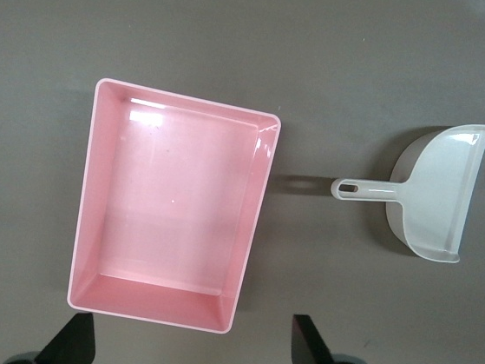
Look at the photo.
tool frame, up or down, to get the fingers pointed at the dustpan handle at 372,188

Move the gripper up.

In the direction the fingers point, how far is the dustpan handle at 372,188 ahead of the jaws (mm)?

331 millimeters from the fingertips.

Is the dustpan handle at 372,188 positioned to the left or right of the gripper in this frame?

That's right.

